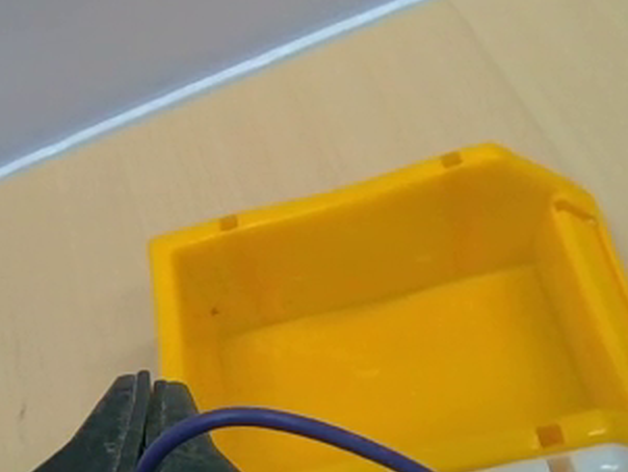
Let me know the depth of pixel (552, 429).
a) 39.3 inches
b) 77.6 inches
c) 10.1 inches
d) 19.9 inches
c
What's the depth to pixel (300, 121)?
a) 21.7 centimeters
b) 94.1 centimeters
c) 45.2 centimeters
c
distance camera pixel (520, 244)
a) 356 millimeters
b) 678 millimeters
a
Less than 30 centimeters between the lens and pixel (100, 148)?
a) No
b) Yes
a
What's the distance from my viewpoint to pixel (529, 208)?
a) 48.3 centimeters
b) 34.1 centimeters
b
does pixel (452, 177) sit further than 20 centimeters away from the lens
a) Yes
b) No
a
